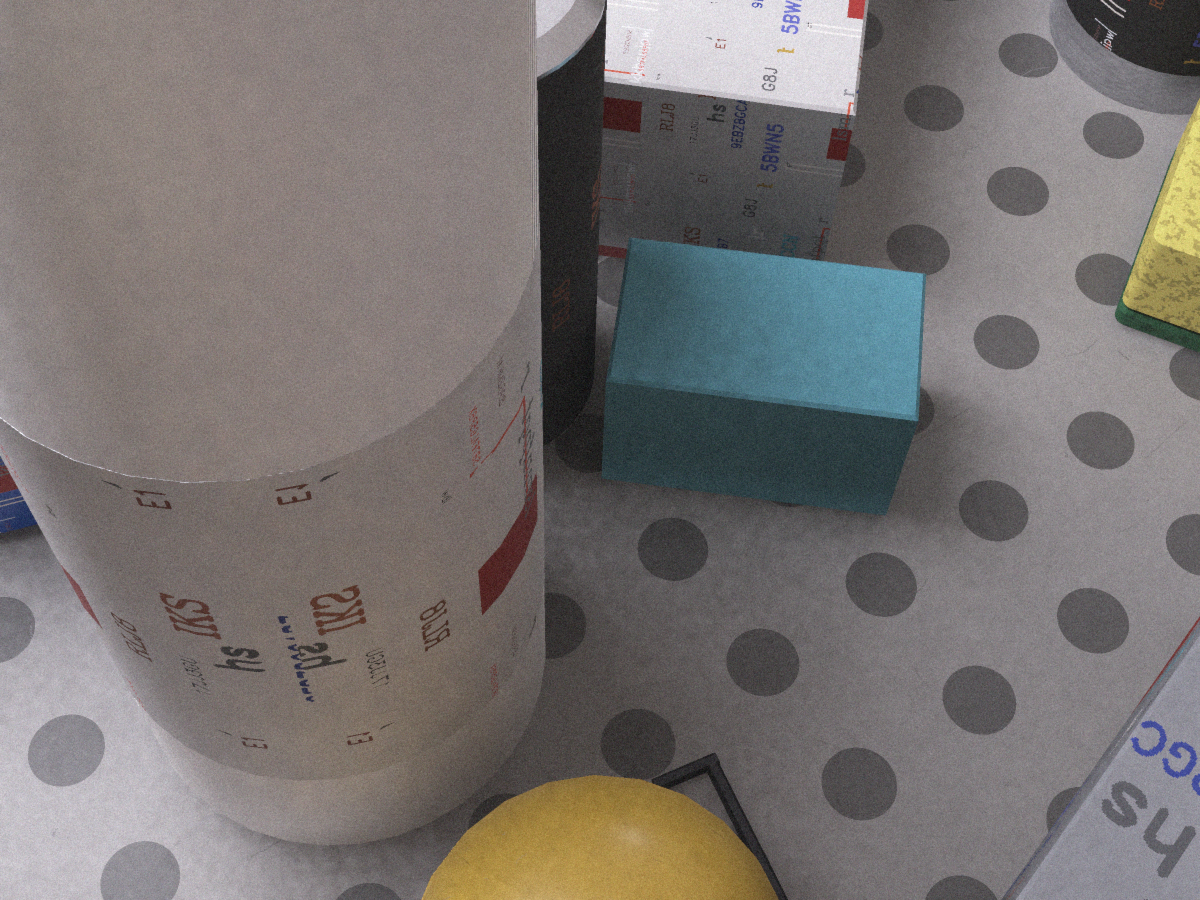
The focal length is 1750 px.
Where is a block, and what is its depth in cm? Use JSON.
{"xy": [763, 376], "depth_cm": 37.1}
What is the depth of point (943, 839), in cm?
36.7
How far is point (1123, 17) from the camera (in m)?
0.448
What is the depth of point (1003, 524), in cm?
40.5
